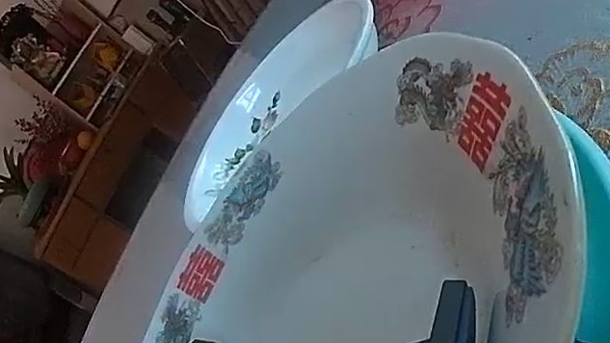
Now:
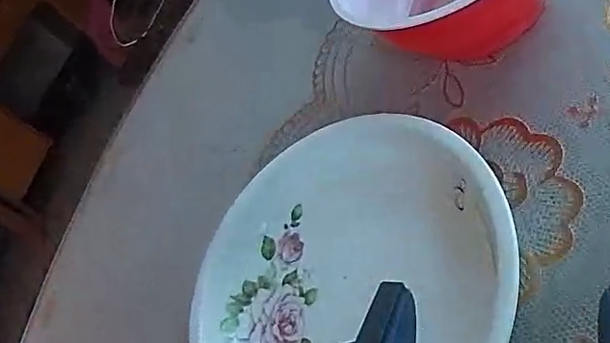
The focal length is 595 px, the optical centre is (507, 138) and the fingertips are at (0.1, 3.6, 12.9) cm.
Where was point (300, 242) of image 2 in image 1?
[259, 128]
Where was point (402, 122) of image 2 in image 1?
[324, 12]
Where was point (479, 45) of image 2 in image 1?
out of view
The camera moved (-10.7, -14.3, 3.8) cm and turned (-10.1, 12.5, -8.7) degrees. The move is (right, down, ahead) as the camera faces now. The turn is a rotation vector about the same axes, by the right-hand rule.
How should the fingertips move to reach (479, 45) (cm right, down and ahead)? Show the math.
In image 1: out of view, so can't triangulate
Estimated depth ≈ 26.2 cm
Right of the camera = (x − centre x) × depth / focal length = (479 − 507) × 26.2 / 595 = -1.2 cm
Down from the camera = (y − centre y) × depth / focal length = (45 − 138) × 26.2 / 595 = -4.1 cm
Offset = (right, down, depth) − fingertips = (-1.2, -4.1, 26.2) − (0.1, 3.6, 12.9) = (-1.3, -7.7, 13.3) cm
Is that point where the fingertips would close? no
